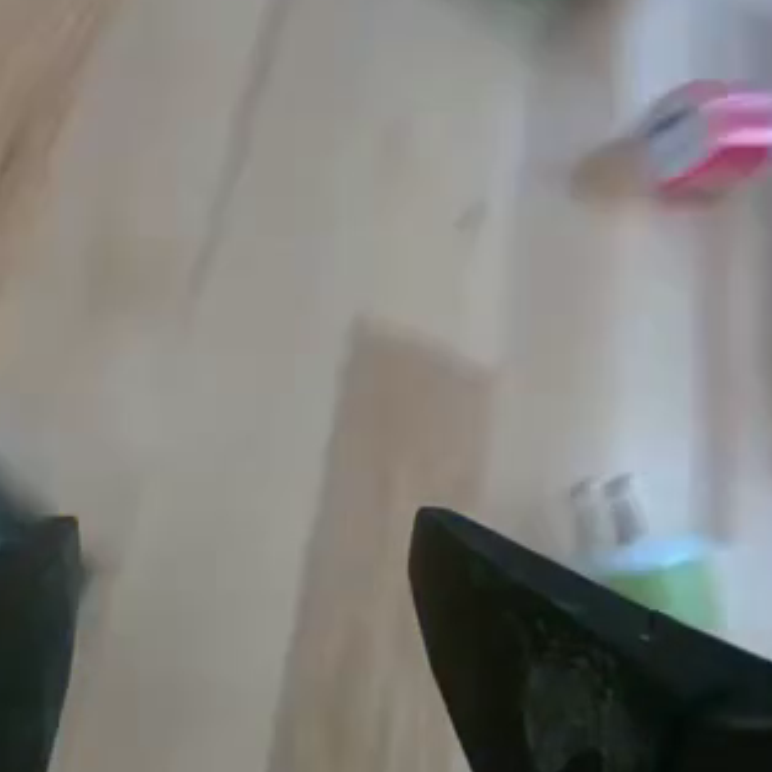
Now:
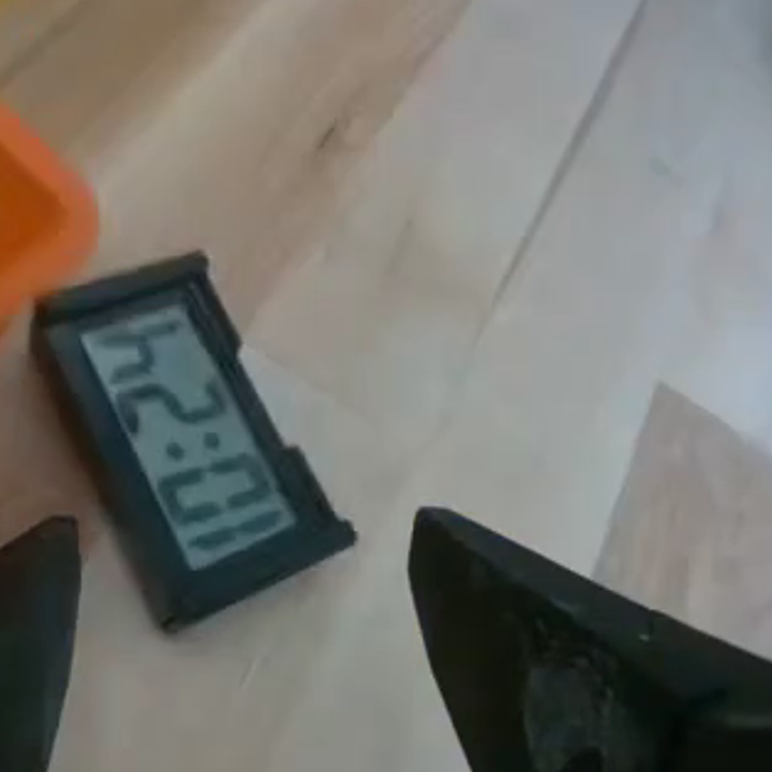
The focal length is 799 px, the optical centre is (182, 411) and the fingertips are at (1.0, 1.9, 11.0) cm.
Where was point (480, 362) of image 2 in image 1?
[189, 347]
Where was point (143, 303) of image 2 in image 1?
out of view
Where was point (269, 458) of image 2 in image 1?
[6, 510]
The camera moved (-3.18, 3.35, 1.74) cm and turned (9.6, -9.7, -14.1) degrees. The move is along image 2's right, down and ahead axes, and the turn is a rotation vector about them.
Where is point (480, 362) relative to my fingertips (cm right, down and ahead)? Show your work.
In image 1: (189, 347)
Lens distortion: small
With the camera's turn undone = (189, 347) rotated by (-9.6, 9.7, 14.1) degrees = (324, 501)
Shift in x = 324 - 480 = -156 px
Pixels from centre = 324 - 182 = 142 px
Depth = (focal length × move right - pixels from centre × move ahead) / shift = (799 × (-3.18) - 142 × 1.74) / (-156) = (-2540.82 - 247.08) / (-156) = -2787.9 / (-156) = 17.9 cm
Right of the camera = (x - centre x) × depth / focal length = (480 - 182) × 17.9 / 799 = 6.7 cm
Down from the camera = (y - centre y) × depth / focal length = (362 - 411) × 17.9 / 799 = -1.1 cm
Offset = (right, down, depth) - fingertips = (6.7, -1.1, 17.9) - (1.0, 1.9, 11.0) = (5.7, -3.0, 6.9) cm
Would the fingertips close on that exact spot? no
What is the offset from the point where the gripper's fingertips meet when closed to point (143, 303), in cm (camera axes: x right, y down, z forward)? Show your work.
In image 1: out of view, so can't triangulate
Estimated depth ≈ 14.9 cm
Right of the camera = (x - centre x) × depth / focal length = (143 - 182) × 14.9 / 799 = -0.7 cm
Down from the camera = (y - centre y) × depth / focal length = (303 - 411) × 14.9 / 799 = -2.0 cm
Offset = (right, down, depth) - fingertips = (-0.7, -2.0, 14.9) - (1.0, 1.9, 11.0) = (-1.7, -3.9, 3.9) cm
Would the fingertips close on that exact spot? no
